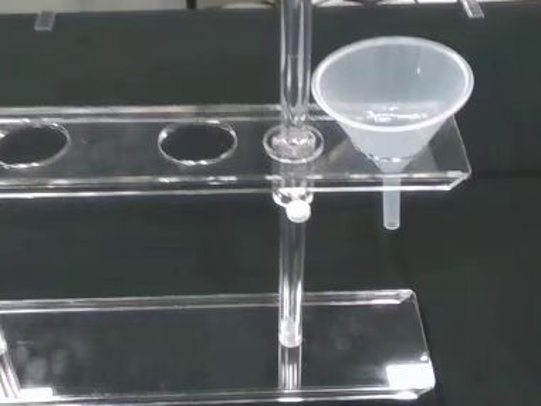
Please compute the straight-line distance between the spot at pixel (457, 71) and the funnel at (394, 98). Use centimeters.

Estimated: 4.3 centimeters.

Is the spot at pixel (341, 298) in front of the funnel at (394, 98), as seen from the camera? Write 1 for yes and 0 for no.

0

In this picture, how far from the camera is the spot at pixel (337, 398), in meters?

Looks like 0.590 meters.

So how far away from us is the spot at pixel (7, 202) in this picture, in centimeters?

75.4 centimeters or so.

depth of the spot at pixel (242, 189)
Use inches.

About 19.1 inches.

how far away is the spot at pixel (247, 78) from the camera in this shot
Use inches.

I'd estimate 35.9 inches.

